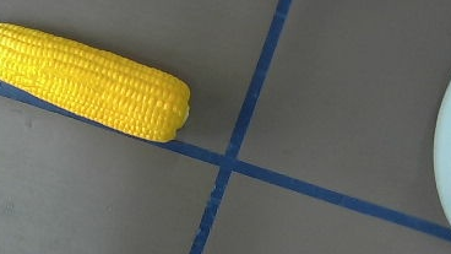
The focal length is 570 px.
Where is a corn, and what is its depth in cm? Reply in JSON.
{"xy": [108, 88], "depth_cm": 39.6}
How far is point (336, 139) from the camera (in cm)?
45.1
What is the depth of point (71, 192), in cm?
45.0
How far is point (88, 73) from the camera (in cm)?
39.5
